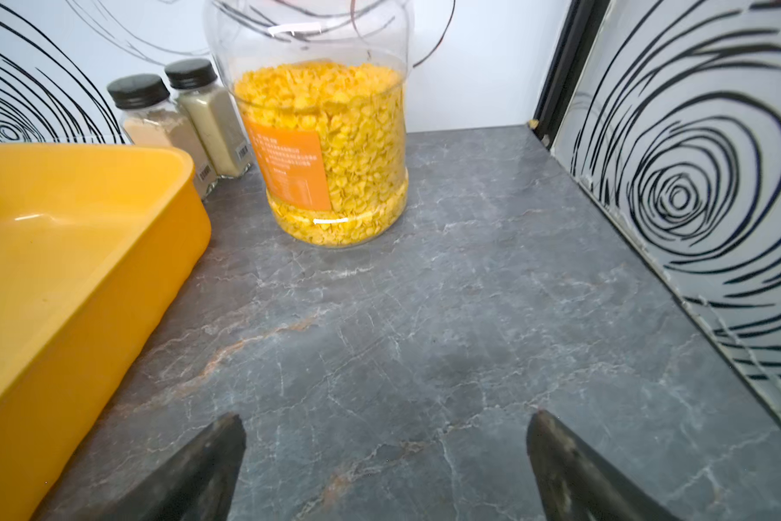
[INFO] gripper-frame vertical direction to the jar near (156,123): up
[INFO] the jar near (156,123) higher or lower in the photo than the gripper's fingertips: higher
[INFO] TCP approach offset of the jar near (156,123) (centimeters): 21.8
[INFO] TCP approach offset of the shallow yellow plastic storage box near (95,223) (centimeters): 20.3
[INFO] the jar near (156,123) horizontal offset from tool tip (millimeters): left by 207
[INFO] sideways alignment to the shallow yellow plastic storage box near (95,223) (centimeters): left by 28.4
